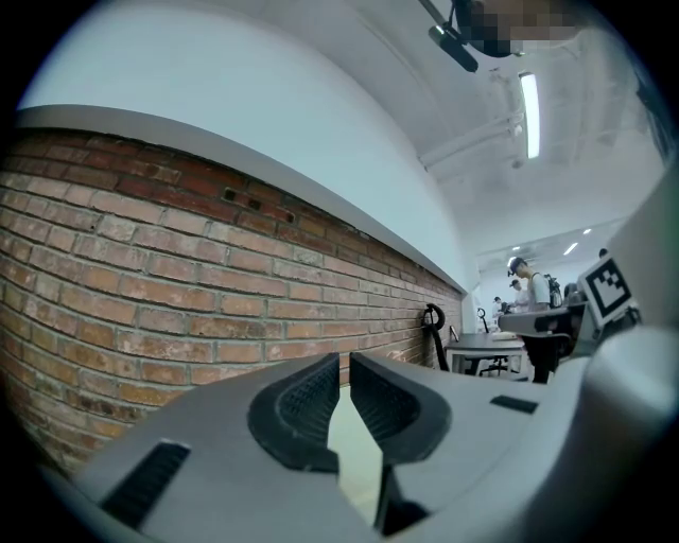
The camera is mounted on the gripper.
Operator: From where this photo was taken, how far away is the surface at (239,320)? A rough figure will do.
Robot: 340 millimetres.
Operator: If you measured straight from the surface at (239,320) to the surface at (228,232) with a ruler, what would you get? A rough figure will do.
Robot: 226 millimetres.
Operator: Along the viewing direction, how far away is the surface at (218,308)? A rough figure will do.
Robot: 312 millimetres.
Operator: How do the surface at (424,378) and the surface at (326,199) compare, which is closer to the camera?
Robot: The surface at (424,378).
Operator: Is the surface at (228,232) nearer the camera than the surface at (326,326) is? Return a boolean.
Robot: True
Operator: Tell me the distance from the viewpoint to the surface at (240,144). A rough figure will do.
Robot: 270 millimetres.
